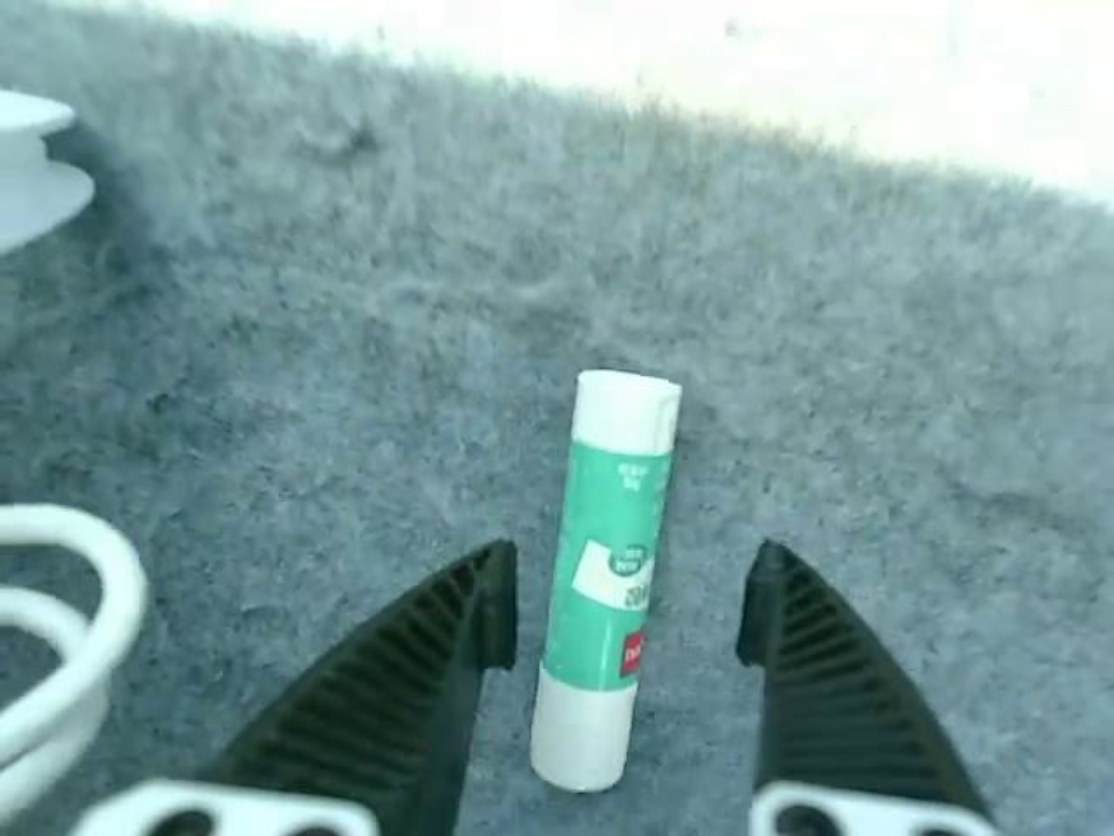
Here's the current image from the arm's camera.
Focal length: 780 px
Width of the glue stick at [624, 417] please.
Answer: 2.0 cm
